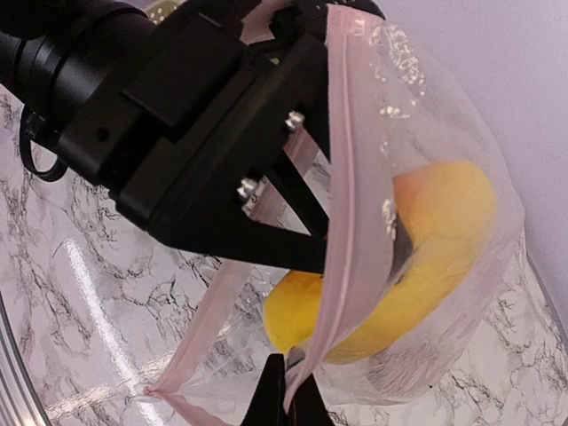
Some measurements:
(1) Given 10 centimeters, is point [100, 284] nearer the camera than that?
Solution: no
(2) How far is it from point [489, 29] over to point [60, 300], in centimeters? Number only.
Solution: 66.1
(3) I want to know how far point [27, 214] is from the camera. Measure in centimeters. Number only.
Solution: 33.3
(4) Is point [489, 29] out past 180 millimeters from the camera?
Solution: yes
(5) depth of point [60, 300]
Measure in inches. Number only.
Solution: 11.9
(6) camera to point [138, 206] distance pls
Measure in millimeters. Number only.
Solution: 67
